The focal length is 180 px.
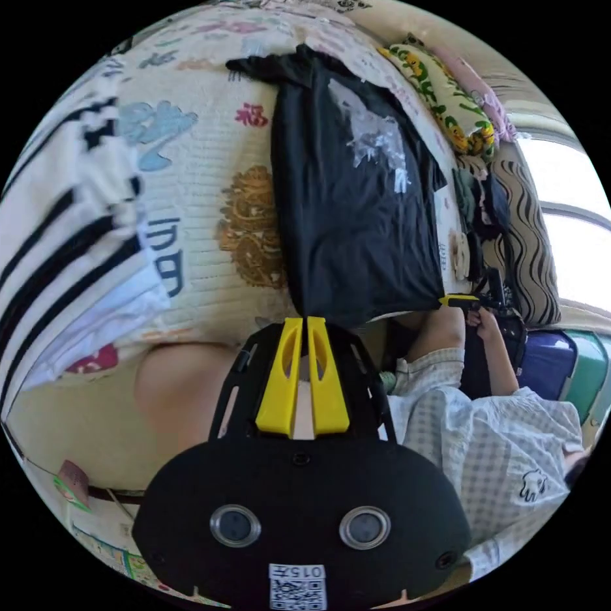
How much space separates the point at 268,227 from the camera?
0.715 ft

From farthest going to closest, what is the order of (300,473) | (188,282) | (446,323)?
1. (446,323)
2. (188,282)
3. (300,473)

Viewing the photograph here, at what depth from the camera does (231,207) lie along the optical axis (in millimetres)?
190

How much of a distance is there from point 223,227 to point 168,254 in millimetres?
69

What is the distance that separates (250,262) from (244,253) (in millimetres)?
13

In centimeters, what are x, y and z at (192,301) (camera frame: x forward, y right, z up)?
(17.8, -12.3, 0.5)

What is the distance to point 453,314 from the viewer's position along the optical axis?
62.7cm

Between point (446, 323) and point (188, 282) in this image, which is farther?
point (446, 323)

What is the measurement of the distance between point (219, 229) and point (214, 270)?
0.048m

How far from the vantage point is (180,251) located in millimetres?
165

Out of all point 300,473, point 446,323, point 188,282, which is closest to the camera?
point 300,473

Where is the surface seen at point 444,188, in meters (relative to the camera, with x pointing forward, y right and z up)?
(0.565, 0.597, 0.517)

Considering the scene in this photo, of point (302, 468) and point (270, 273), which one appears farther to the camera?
point (270, 273)

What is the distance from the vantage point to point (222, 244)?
19.0 centimetres

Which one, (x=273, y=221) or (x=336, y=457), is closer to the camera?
(x=336, y=457)

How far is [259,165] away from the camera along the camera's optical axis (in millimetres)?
199

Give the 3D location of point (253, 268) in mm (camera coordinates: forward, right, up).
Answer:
(214, -63, 44)

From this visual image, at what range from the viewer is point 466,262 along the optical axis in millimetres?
638

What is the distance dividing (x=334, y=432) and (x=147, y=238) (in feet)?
0.742

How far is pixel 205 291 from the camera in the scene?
185 millimetres

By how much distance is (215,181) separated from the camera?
0.574 ft

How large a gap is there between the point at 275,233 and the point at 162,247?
0.447ft

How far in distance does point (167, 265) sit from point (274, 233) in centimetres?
13.3
